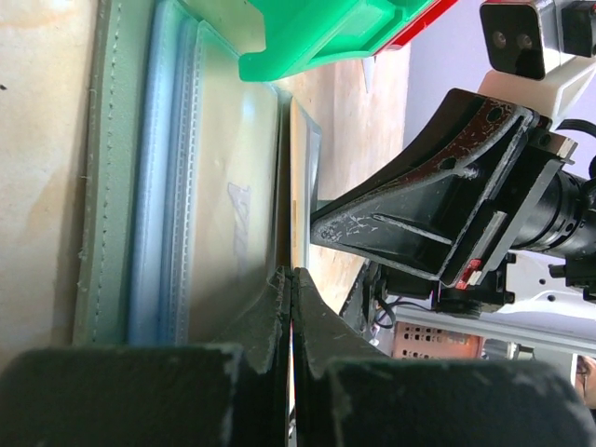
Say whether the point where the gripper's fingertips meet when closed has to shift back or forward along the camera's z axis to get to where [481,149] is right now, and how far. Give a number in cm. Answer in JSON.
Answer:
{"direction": "forward", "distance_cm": 5.2}

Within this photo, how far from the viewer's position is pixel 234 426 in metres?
0.032

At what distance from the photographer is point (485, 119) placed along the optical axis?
0.681 ft

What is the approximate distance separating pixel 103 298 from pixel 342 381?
0.071m

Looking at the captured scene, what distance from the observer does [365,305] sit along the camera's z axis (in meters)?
0.455

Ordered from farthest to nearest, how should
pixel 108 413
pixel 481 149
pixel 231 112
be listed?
pixel 481 149 → pixel 231 112 → pixel 108 413

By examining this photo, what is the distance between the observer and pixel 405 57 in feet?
1.994

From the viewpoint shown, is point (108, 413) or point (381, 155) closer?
point (108, 413)

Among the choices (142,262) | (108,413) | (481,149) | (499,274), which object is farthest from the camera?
(499,274)

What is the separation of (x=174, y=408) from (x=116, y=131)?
76mm

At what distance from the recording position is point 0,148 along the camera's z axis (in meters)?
0.068

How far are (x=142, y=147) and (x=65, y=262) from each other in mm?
32

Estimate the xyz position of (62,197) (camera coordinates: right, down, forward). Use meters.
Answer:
(-0.048, -0.005, 0.081)

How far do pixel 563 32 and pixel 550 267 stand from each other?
33.2cm

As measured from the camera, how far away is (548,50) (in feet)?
0.663

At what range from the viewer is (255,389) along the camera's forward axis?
0.044m

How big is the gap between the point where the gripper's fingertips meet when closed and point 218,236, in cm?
3.2

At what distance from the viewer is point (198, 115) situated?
11.6 centimetres

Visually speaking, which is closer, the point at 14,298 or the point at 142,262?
the point at 14,298

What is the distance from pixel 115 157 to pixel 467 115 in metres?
0.190

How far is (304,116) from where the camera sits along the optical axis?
0.199m

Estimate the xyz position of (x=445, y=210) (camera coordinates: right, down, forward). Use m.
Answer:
(0.083, -0.007, 0.227)

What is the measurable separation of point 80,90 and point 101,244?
0.033 meters

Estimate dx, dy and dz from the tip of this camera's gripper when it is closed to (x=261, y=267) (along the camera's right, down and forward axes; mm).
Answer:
(-13, 0, 23)

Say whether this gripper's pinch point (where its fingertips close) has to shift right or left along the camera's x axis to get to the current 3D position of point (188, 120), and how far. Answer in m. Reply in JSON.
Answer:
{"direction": "left", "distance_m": 0.028}

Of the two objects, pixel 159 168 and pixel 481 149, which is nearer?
pixel 159 168

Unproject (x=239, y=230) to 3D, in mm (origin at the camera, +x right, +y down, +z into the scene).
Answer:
(-22, 3, 150)
